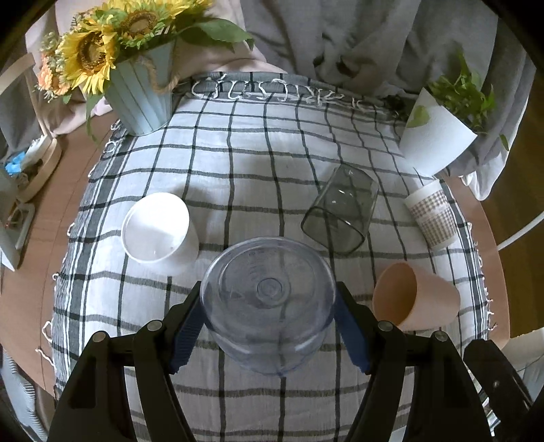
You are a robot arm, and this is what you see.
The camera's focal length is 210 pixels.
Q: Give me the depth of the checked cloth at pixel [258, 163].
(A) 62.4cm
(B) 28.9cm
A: B
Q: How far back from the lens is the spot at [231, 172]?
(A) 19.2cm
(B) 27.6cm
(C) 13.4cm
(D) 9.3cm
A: B
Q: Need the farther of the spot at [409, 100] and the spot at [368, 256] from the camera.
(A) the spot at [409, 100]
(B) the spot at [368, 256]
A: A
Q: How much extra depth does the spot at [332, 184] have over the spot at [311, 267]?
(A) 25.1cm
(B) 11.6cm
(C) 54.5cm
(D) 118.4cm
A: B
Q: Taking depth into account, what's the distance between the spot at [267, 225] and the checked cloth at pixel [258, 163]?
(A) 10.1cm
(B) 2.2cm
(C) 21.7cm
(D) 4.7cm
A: A
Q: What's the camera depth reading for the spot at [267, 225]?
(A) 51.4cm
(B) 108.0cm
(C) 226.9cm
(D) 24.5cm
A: D
